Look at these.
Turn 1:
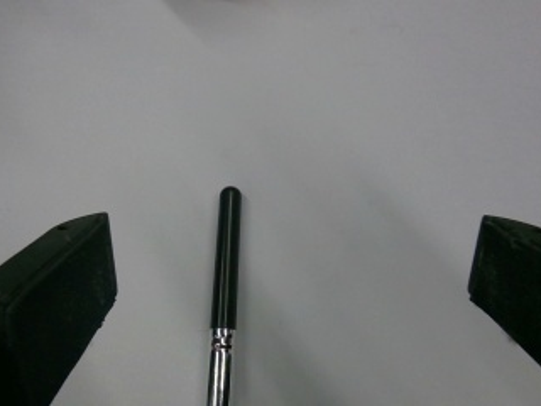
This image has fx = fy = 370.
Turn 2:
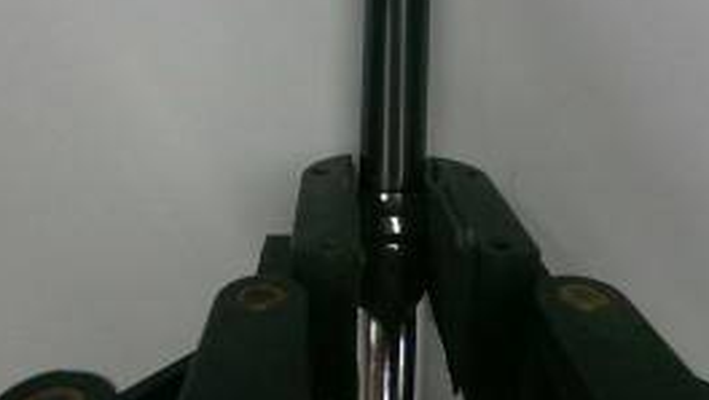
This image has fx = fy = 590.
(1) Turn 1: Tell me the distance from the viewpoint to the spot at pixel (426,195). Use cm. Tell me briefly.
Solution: It's roughly 21.0 cm from the lens.
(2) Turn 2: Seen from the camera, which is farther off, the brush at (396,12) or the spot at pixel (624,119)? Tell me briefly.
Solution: Looks like the spot at pixel (624,119).
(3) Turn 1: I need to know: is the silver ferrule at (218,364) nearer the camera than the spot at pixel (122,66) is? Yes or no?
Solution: yes
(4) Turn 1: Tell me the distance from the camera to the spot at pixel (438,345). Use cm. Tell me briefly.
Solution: Maybe 17.6 cm.
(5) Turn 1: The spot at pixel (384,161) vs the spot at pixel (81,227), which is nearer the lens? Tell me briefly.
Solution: The spot at pixel (81,227) is in front.
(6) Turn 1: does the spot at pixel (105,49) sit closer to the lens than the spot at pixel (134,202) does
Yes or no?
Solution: no
